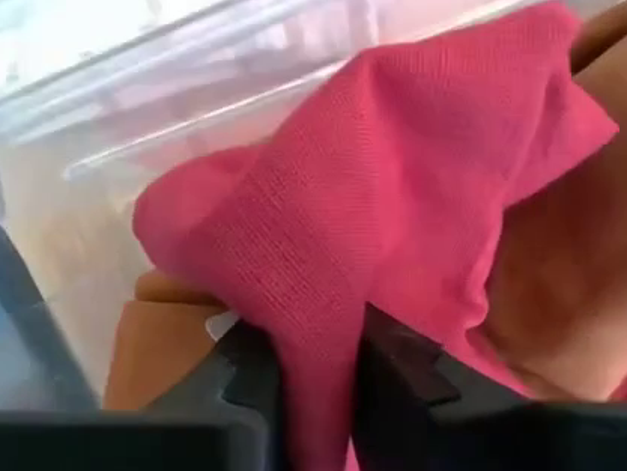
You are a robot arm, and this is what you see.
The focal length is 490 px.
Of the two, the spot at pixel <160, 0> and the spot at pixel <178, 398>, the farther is the spot at pixel <160, 0>.
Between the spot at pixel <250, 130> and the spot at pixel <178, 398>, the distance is 14.0 centimeters.
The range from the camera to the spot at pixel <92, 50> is 17.5 centimeters.
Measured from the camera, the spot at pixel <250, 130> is 18.5 centimeters away.
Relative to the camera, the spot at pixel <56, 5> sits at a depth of 17.4 centimeters.
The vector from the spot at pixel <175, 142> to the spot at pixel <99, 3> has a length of 5.7 centimeters.
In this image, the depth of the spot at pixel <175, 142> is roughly 19.1 centimeters.
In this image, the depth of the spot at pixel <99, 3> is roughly 17.1 centimeters.
